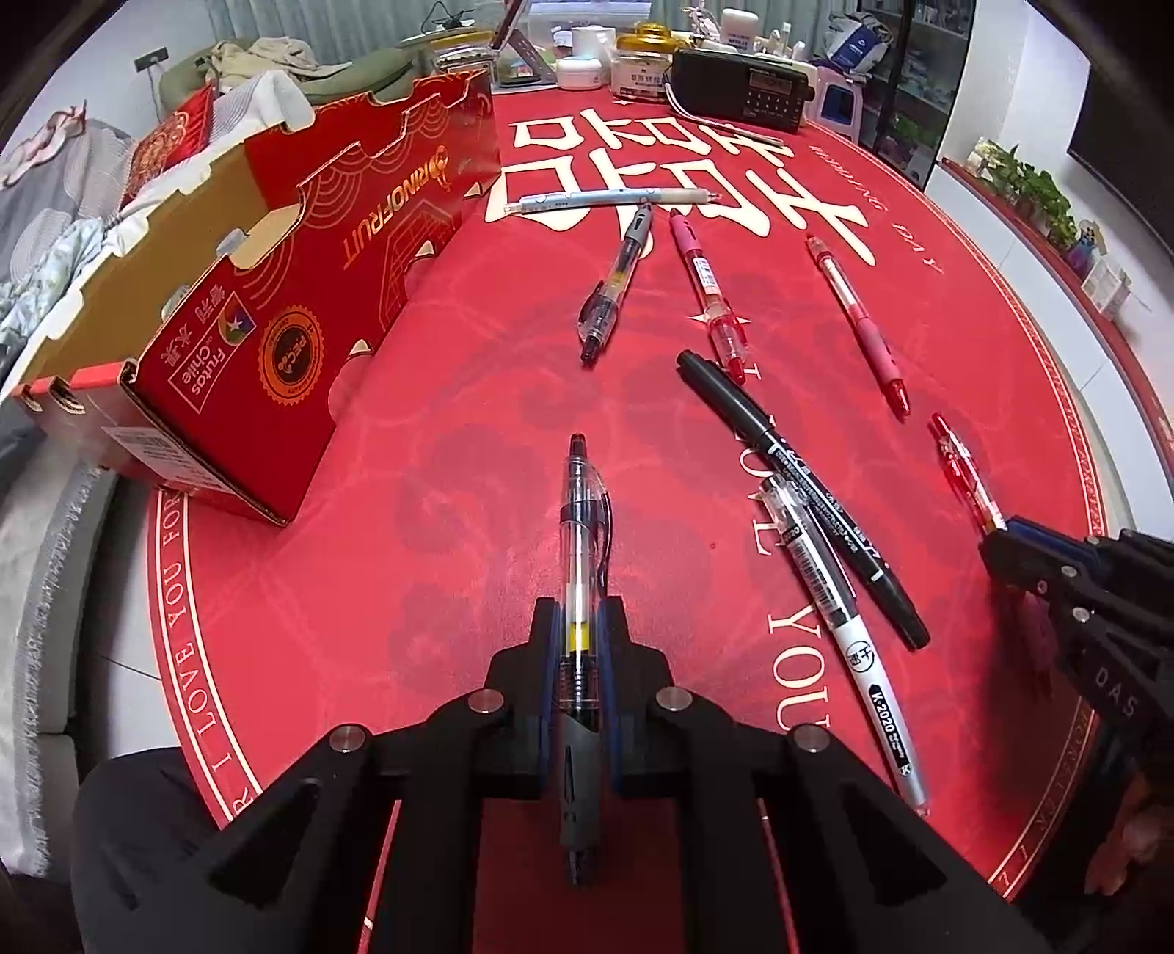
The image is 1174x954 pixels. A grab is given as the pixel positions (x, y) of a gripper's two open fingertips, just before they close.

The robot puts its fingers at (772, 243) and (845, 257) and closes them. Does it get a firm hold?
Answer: No

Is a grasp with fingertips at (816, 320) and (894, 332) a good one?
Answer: Yes

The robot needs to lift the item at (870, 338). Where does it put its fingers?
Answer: [[829, 310], [877, 320]]

